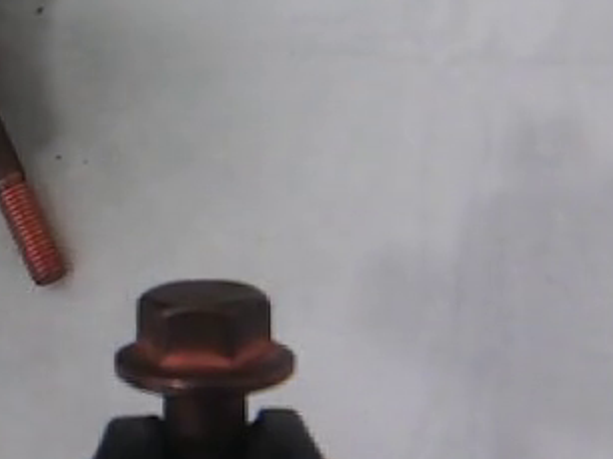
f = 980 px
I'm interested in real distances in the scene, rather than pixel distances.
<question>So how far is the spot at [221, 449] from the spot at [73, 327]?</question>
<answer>Going straight from the spot at [221, 449] to the spot at [73, 327] covers 15.6 cm.</answer>
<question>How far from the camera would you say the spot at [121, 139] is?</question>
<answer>From where the picture was taken, the spot at [121, 139] is about 25.5 cm away.</answer>
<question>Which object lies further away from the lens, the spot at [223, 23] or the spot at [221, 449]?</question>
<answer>In terms of distance to the camera, between the spot at [223, 23] and the spot at [221, 449] the larger belongs to the spot at [223, 23].</answer>
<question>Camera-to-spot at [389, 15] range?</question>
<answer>In this image, the depth of the spot at [389, 15] is roughly 25.0 cm.</answer>
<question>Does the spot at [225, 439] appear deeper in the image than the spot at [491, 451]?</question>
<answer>No</answer>
